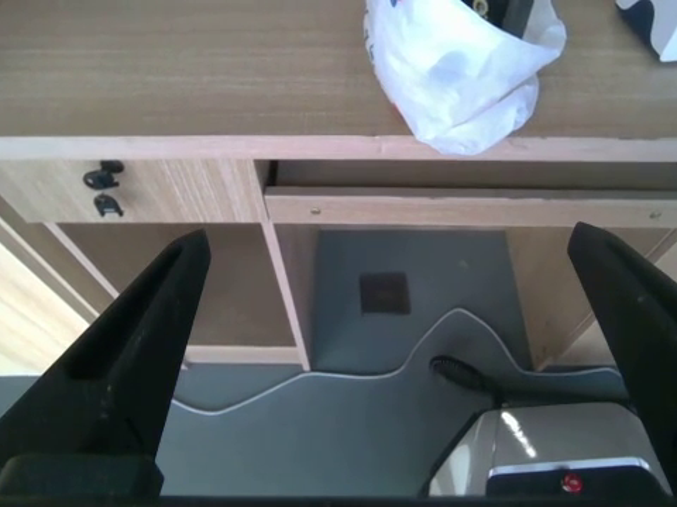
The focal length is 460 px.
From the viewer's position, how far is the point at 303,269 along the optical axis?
0.880 meters

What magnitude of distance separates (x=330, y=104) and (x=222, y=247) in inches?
27.02

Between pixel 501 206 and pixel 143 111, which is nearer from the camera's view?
pixel 143 111

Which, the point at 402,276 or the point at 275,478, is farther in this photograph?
the point at 402,276

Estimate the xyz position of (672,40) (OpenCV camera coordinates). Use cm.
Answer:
(32.2, -20.7, 45.4)

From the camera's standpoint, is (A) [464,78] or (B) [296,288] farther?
(B) [296,288]

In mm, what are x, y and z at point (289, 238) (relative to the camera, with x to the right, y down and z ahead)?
(-77, -21, 698)

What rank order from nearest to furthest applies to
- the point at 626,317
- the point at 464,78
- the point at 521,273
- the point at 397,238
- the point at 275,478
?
the point at 626,317 → the point at 464,78 → the point at 275,478 → the point at 521,273 → the point at 397,238

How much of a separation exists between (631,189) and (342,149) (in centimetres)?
33.6

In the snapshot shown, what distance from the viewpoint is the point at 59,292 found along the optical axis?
672mm

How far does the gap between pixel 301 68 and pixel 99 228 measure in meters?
0.392

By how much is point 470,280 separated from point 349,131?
2.624 feet

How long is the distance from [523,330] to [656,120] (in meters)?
0.716

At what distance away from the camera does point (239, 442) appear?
949 mm

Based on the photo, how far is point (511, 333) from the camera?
3.498 ft

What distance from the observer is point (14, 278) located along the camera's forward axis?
0.640m

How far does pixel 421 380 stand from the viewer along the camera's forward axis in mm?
1011

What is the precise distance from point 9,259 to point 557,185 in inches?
26.70

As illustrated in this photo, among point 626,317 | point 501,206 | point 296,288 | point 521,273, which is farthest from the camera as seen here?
point 521,273

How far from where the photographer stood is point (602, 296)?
109 mm

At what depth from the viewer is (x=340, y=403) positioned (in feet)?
3.240

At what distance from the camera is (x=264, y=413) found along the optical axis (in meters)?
0.981

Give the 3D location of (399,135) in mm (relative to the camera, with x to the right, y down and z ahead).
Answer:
(53, -105, 420)
